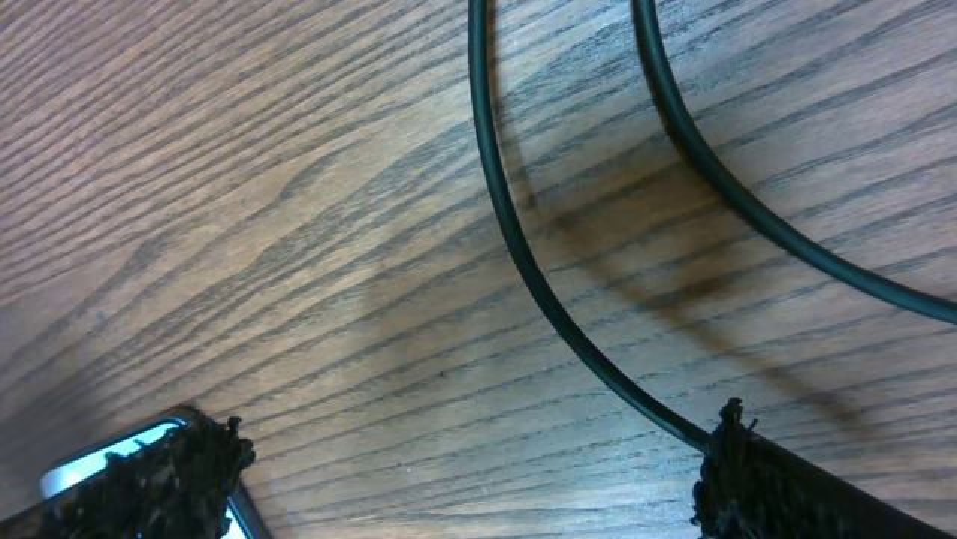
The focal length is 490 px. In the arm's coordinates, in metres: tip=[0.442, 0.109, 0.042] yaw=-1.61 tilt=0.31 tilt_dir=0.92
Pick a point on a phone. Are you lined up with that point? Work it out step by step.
Phone: at (78, 463)
Spot straight below the gripper: (518, 344)
Offset right in the image ≈ -0.178 m
Offset up in the image ≈ -0.071 m
Image right, in the arm's axes = (cos(yaw), sin(yaw)) = (cos(-1.61), sin(-1.61)) = (-0.039, -0.999)
Image up, in the arm's axes = (-sin(yaw), cos(yaw)) = (0.999, -0.039)
Move = offset right * image right + offset up * image up = -0.178 * (-0.039, -0.999) + (-0.071) * (0.999, -0.039) = (-0.064, 0.181) m
Target = tip + move = (0.442, 0.109) + (-0.064, 0.181) = (0.378, 0.290) m
Distance to move = sqrt((-0.064)^2 + 0.181^2) = 0.192 m
Lined up (within 0.02 m)? 0.192 >= 0.02, so no
